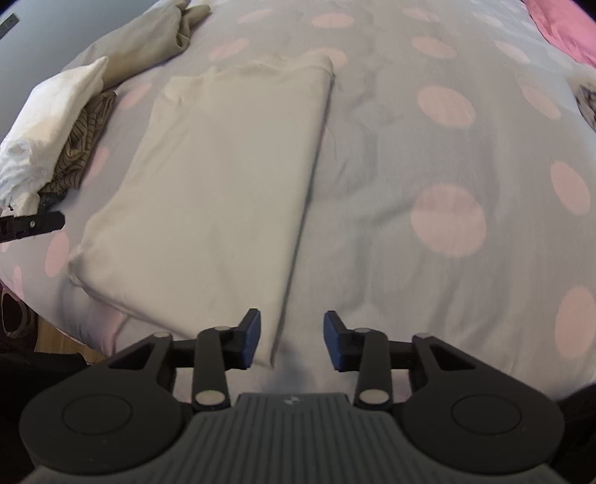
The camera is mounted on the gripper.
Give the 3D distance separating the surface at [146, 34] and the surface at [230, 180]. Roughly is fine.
470 millimetres
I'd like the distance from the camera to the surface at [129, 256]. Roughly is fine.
236 millimetres
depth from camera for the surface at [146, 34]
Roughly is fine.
383 millimetres
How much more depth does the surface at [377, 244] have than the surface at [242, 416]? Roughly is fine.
172 millimetres
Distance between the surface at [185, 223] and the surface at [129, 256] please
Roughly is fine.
68 millimetres
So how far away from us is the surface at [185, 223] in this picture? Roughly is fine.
241 millimetres
